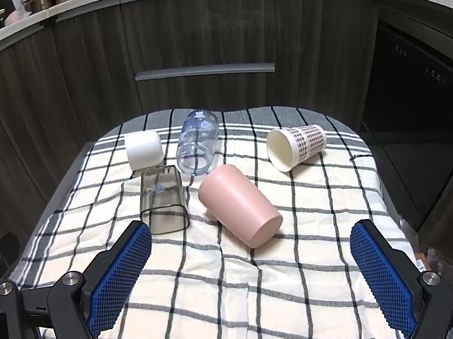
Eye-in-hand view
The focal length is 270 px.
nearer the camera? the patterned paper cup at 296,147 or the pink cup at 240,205 Closer: the pink cup
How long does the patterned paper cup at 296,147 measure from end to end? Around 108 millimeters, longest side.
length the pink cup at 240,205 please around 120 millimeters
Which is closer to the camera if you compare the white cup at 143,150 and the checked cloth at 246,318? Looks like the checked cloth.
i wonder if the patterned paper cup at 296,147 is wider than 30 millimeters yes
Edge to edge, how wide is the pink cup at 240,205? Around 68 millimeters across.
